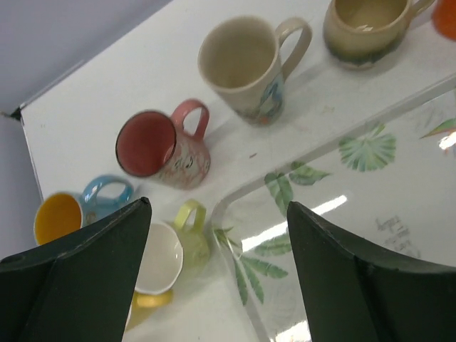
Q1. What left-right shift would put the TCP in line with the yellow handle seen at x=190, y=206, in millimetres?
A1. Left 40mm.

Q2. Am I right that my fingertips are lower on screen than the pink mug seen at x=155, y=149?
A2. Yes.

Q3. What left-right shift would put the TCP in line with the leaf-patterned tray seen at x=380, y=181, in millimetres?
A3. Right 203mm.

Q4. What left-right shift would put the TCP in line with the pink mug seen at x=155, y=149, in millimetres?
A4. Left 101mm.

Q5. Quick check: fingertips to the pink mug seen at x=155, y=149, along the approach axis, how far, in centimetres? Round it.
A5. Approx. 20cm.

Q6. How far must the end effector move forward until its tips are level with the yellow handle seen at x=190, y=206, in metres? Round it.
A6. Approx. 0.10m.

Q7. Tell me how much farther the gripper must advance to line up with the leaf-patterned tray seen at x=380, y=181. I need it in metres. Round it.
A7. Approx. 0.14m.

